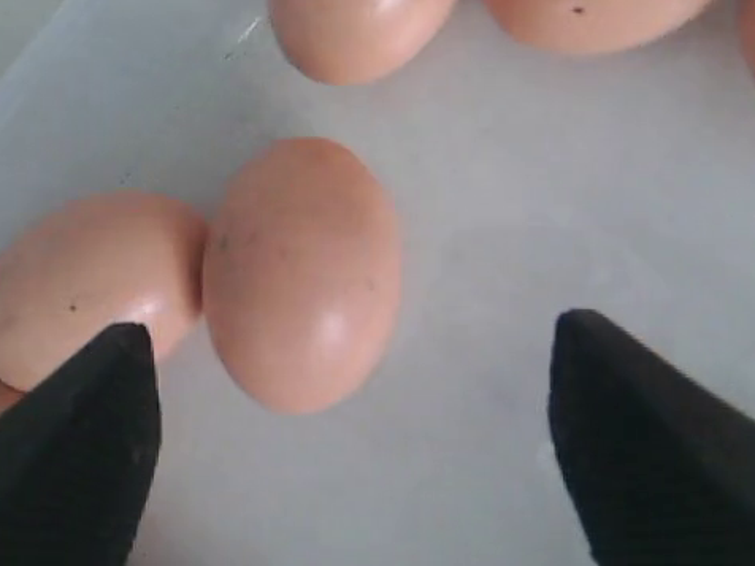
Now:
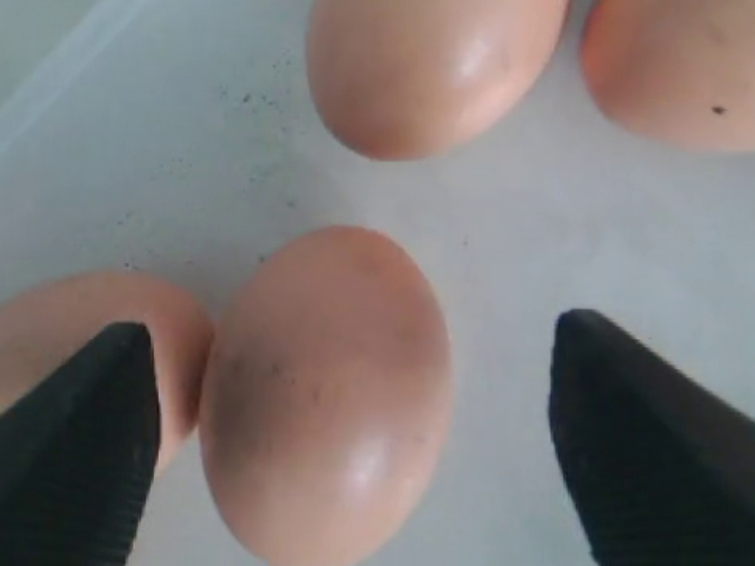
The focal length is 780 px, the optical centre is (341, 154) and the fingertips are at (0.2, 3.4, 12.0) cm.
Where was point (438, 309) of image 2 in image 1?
[384, 195]
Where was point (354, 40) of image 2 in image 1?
out of view
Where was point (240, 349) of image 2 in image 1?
[228, 241]
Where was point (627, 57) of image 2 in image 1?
out of view
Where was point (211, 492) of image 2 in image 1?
[218, 356]
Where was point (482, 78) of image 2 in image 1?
[402, 8]
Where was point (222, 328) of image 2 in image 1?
[215, 224]
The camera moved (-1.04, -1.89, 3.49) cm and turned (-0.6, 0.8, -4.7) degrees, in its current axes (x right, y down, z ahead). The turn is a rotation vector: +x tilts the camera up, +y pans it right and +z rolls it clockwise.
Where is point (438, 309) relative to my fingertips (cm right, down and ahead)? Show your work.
Same point in image 1: (384, 195)
Lens distortion: small
With the camera's turn undone = (384, 195) rotated by (0.6, -0.8, 4.7) degrees = (370, 190)
Parallax in y = 190 - 309 = -119 px
Pixels from centre = 190 - 154 = 36 px
Depth = (focal length · move down - pixels from centre · move ahead) / parallax = (780 · (-1.89) - 36 · 3.49) / (-119) = (-1474.2 - 125.64) / (-119) = -1599.84 / (-119) = 13.4 cm
Right of the camera = (x - centre x) · depth / focal length = (438 - 341) · 13.4 / 780 = 1.7 cm
Down from the camera = (y - centre y) · depth / focal length = (309 - 154) · 13.4 / 780 = 2.7 cm
From the fingertips = (right, down, depth) - fingertips = (1.7, 2.7, 13.4) - (0.2, 3.4, 12.0) = (1.5, -0.7, 1.4) cm
If I closed now, would that point be between the fingertips? no
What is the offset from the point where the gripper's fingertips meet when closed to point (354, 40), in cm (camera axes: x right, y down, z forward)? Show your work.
Same point in image 1: out of view, so can't triangulate
Depth ≈ 13.1 cm
Right of the camera = (x - centre x) · depth / focal length = (354 - 341) · 13.1 / 780 = 0.2 cm
Down from the camera = (y - centre y) · depth / focal length = (40 - 154) · 13.1 / 780 = -1.9 cm
From the fingertips = (right, down, depth) - fingertips = (0.2, -1.9, 13.1) - (0.2, 3.4, 12.0) = (0.0, -5.3, 1.1) cm
If I closed now, would that point be between the fingertips? no
